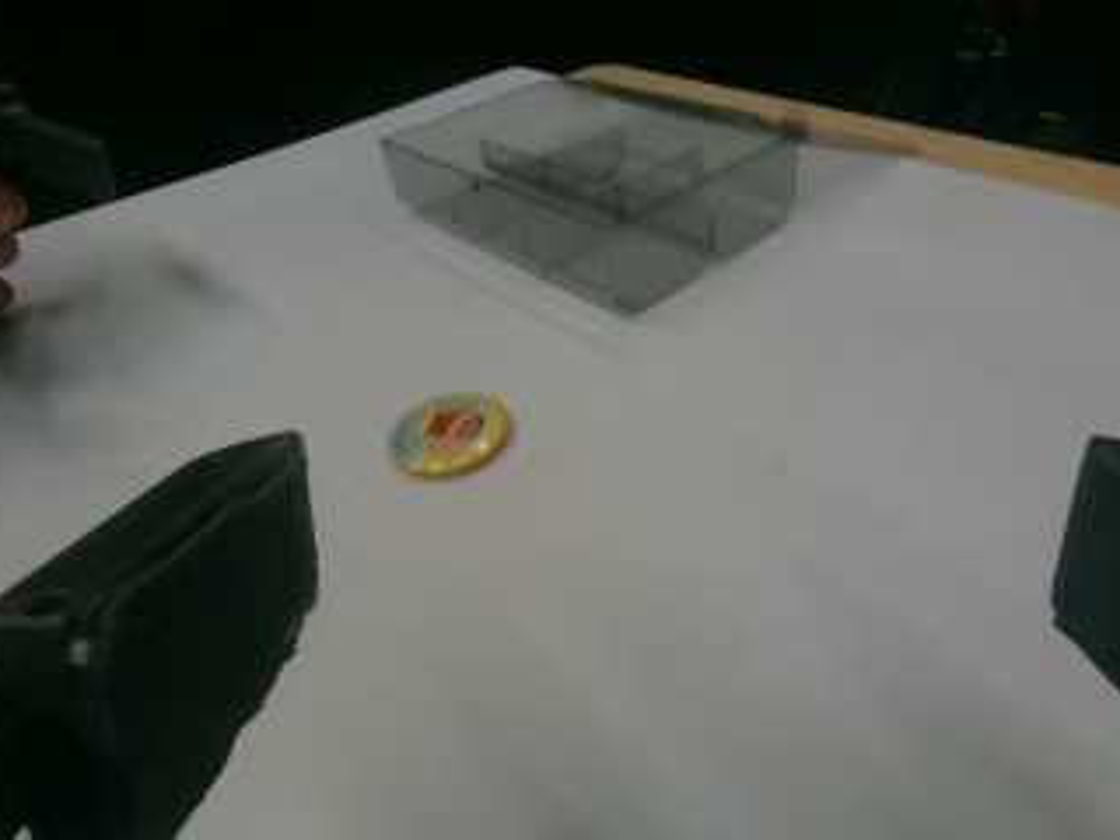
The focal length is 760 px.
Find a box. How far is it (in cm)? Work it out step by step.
Position in the image: (614, 187)
Opposite edges: (381, 147), (764, 235)
Size in pixels = √((764 − 381)² + (235 − 147)²) = 393 px
Physical size ≈ 20.4 cm
Depth = focal length × physical size / size in pixels = 760 × 20.4 / 393 = 39.5 cm
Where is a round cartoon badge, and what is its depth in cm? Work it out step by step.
Position in the image: (453, 428)
Opposite edges: (393, 434), (509, 434)
Size in pixels = 509 − 393 = 116 px
Physical size ≈ 4.3 cm
Depth = focal length × physical size / size in pixels = 760 × 4.3 / 116 = 28.2 cm
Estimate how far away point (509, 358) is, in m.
0.314
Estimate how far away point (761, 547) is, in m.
0.225
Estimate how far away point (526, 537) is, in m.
0.238
